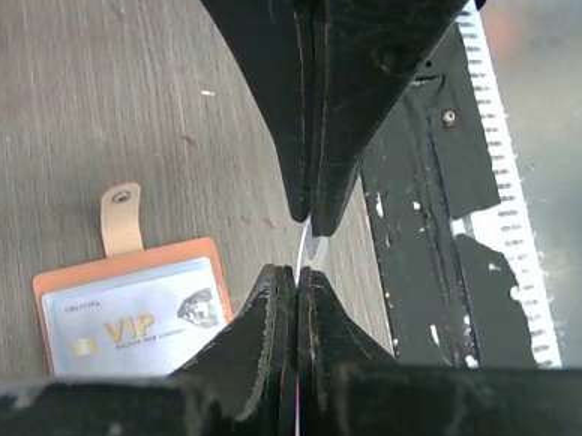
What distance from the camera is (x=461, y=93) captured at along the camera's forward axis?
439 millimetres

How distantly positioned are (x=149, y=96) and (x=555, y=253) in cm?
31.2

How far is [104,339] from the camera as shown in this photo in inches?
12.98

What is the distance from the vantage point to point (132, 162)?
360 millimetres

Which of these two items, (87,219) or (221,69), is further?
(221,69)

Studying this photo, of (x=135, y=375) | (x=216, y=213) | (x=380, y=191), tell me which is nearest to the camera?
(x=135, y=375)

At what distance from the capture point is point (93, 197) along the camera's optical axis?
0.350 meters

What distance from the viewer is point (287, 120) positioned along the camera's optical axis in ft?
0.414

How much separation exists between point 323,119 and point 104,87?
0.279 m

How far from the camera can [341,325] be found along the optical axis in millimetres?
101

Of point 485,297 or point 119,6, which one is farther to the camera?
point 485,297

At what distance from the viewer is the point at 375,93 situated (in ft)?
0.355

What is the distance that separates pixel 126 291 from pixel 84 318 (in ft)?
0.087

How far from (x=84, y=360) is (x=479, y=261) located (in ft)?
0.873

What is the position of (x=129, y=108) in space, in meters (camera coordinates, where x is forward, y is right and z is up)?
(0.367, -0.100, 0.068)

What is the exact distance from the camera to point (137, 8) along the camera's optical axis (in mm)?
381

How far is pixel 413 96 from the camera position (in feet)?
1.399

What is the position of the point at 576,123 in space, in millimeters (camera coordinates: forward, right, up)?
(465, 231, 76)

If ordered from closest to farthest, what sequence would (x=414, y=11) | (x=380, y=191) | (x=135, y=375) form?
(x=414, y=11) → (x=135, y=375) → (x=380, y=191)

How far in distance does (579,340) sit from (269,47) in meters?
0.405

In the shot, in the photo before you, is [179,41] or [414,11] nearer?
[414,11]

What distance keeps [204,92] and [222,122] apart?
2.3cm

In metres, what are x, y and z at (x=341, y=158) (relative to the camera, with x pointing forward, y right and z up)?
(0.131, 0.011, 0.013)
